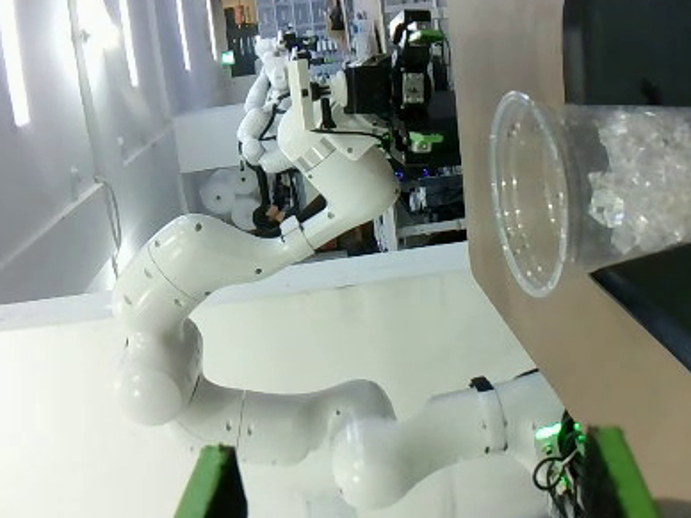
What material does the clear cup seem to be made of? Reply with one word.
Plastic
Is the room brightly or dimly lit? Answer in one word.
Brightly
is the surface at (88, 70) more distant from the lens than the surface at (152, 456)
yes
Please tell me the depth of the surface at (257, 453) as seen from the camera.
The surface at (257, 453) lies at roughly 2.8 feet from the camera.
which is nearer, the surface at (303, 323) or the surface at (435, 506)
Of the surface at (303, 323) and the surface at (435, 506), the lower depth value goes to the surface at (303, 323).
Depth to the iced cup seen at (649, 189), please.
The depth of the iced cup seen at (649, 189) is 0.8 feet.
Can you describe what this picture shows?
A sideways view of a lab or workshop shows white robot arms beside a tan work surface, with a clear cup holding ice-like chunks and green-tipped gripper fingers at the edge.
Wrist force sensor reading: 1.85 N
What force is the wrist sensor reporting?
The wrist sensor is reporting a force of 1.85 N.
